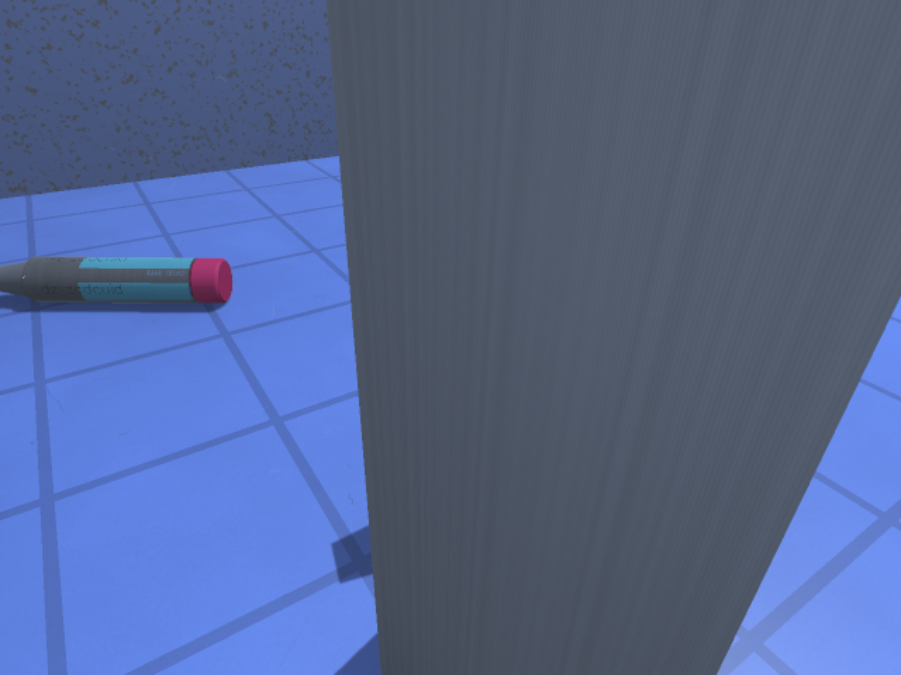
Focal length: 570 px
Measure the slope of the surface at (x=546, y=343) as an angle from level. Approximately 90 deg.
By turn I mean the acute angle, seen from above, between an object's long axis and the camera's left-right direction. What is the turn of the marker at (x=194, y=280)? Approximately 1 deg.
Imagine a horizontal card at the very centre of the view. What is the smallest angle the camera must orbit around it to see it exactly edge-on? Approximately 31 deg.
